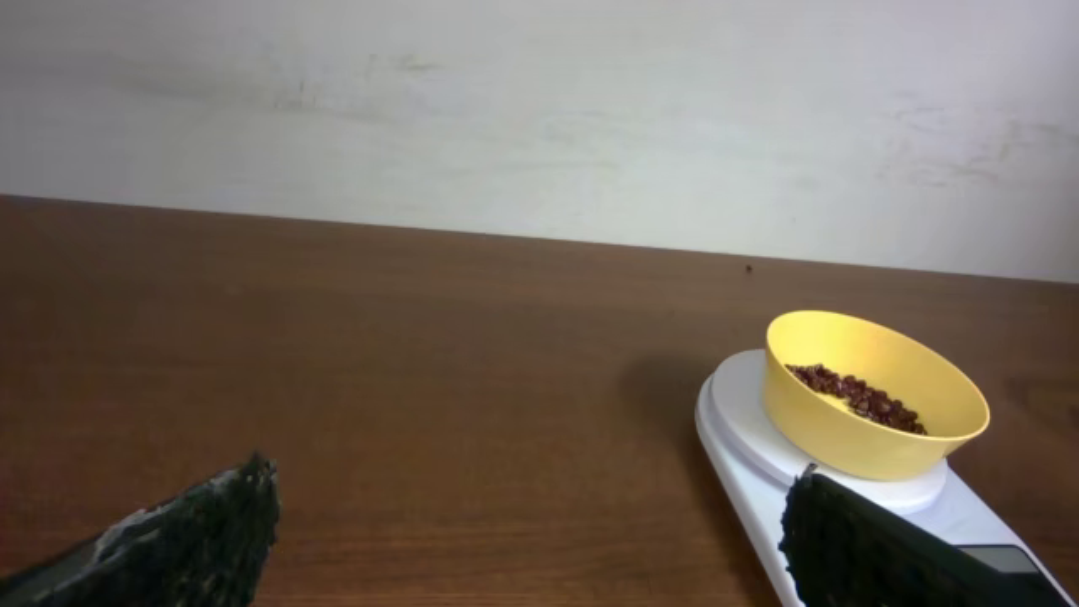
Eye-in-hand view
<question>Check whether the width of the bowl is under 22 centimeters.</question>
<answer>yes</answer>
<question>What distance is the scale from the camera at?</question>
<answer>31.3 centimeters</answer>
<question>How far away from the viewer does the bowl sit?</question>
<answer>27.9 centimeters</answer>
